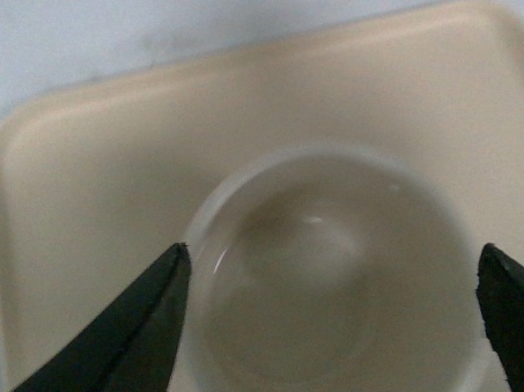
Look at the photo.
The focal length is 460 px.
Query: Please say whether the plate at pixel (87, 167) lies to the right of the robot's hand.
Result: No.
Query: What is the projected distance from the fingertips to the plate at pixel (87, 167) along the approach direction? Answer in inches.
Result: 4.7
